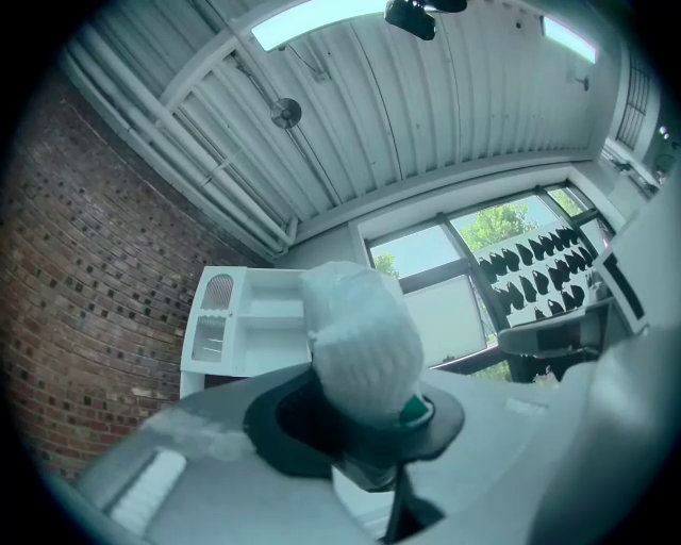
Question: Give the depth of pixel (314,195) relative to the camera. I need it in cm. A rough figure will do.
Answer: Depth: 165 cm.

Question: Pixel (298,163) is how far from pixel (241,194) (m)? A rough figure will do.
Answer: approx 0.62 m

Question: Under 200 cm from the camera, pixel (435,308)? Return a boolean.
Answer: True

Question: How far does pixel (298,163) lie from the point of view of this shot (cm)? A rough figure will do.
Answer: Estimated at 133 cm.

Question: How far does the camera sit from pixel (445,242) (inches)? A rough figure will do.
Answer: That's 61 in.

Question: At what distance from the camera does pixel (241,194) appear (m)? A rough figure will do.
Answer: The camera is 1.10 m from pixel (241,194).

